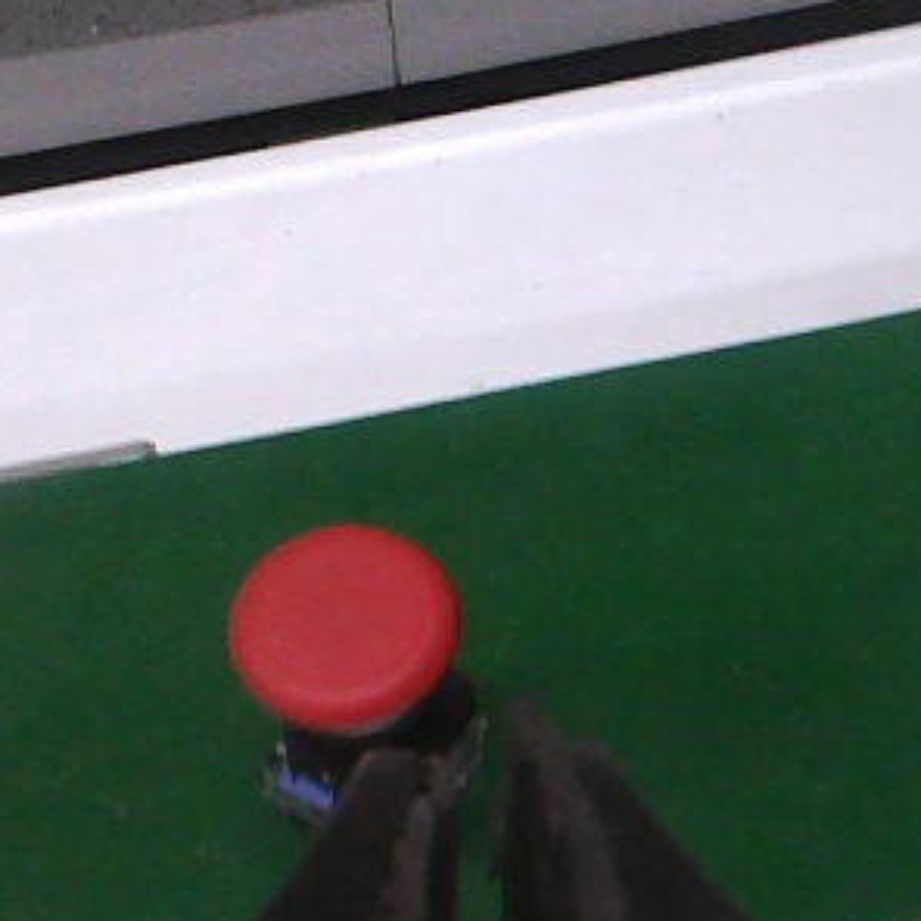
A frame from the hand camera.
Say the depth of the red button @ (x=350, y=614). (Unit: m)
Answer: ~0.275 metres
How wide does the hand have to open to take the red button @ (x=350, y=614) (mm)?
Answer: ~41 millimetres
